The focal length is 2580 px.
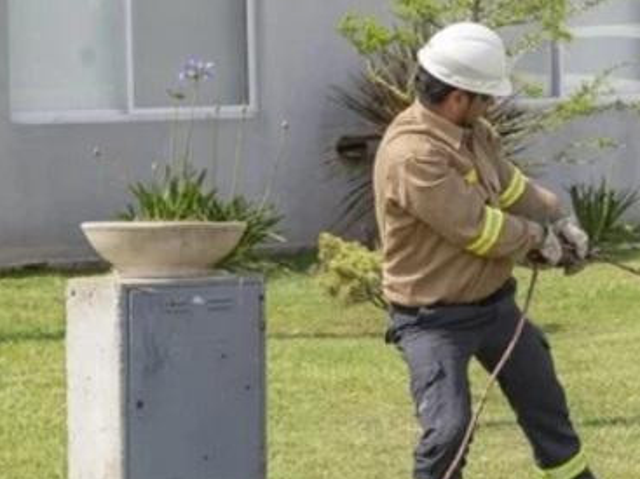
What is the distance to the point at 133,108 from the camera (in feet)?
61.8

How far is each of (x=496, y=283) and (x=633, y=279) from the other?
872 centimetres

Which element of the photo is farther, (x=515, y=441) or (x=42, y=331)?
(x=42, y=331)

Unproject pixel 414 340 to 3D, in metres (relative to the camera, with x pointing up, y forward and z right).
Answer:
(-0.34, 8.65, 0.32)

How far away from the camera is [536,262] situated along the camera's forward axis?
8549mm

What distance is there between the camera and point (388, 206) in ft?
28.2

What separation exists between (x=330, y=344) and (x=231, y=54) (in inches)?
212

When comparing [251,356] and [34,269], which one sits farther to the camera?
[34,269]

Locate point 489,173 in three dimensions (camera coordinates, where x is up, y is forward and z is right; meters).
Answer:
(0.22, 8.68, 0.57)

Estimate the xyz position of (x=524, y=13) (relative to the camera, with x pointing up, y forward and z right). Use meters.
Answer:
(1.17, 13.28, 1.05)

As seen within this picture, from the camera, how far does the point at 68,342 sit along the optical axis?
30.3 feet

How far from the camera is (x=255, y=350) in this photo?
902 cm

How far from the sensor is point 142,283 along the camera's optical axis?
8789 mm

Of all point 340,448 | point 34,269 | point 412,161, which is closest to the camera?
point 412,161

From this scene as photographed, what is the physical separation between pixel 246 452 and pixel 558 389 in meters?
1.11

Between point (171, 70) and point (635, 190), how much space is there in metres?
4.31

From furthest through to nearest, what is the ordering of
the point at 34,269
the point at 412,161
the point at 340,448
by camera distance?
the point at 34,269
the point at 340,448
the point at 412,161

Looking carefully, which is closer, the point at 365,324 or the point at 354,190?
the point at 365,324

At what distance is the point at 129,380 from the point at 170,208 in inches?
320

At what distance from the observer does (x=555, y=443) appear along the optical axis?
896 centimetres

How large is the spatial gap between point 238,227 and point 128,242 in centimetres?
46

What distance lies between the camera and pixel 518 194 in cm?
881

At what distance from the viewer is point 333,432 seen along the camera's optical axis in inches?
451
